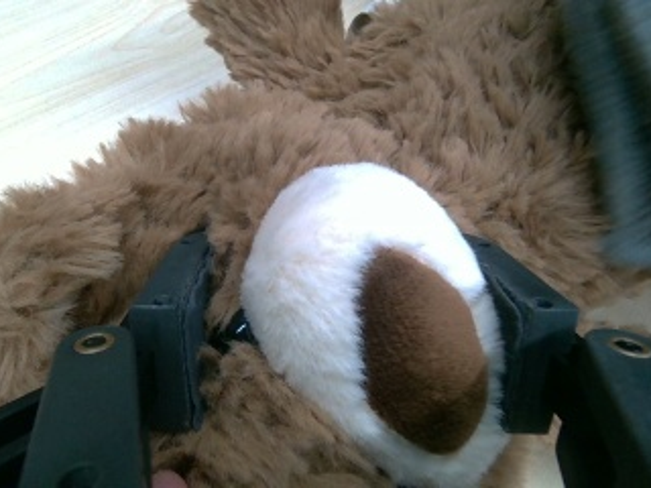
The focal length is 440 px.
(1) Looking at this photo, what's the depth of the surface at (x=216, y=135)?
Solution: 125 mm.
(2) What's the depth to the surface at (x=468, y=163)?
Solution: 146 mm.
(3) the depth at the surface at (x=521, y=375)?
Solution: 78 mm.
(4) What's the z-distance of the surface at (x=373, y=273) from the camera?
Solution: 83 mm.
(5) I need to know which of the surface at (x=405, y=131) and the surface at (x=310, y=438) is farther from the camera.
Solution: The surface at (x=405, y=131).
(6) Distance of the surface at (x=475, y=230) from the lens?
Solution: 136 mm.
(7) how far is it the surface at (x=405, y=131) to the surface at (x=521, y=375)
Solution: 96 mm.
